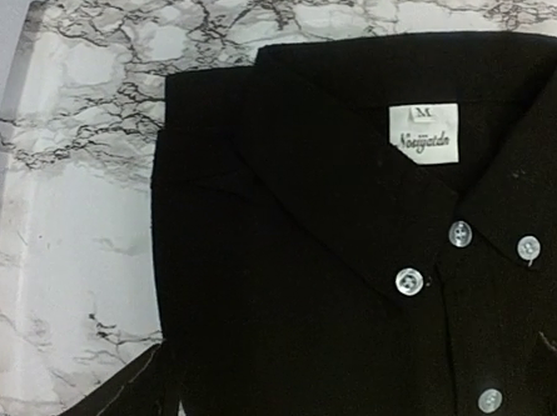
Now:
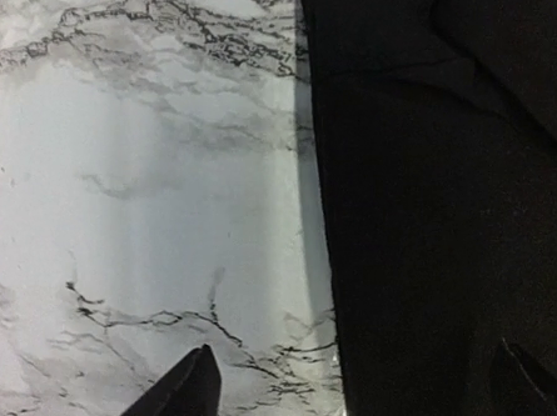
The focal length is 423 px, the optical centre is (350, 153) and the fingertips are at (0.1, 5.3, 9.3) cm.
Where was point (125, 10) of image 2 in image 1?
[122, 127]
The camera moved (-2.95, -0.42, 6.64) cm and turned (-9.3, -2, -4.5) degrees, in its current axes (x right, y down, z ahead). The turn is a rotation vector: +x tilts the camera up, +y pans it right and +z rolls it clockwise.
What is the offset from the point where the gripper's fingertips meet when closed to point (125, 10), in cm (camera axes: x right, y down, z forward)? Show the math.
Match in image 1: (122, 127)
Lens distortion: too large to triangulate
Estimated depth ≈ 12.4 cm
Right of the camera ≈ -7.6 cm
Down from the camera ≈ -4.8 cm
From the fingertips = (right, down, depth) - fingertips = (-7.6, -4.8, 12.4) - (0.1, 5.3, 9.3) = (-7.7, -10.1, 3.1) cm
Would the fingertips close on that exact spot? no
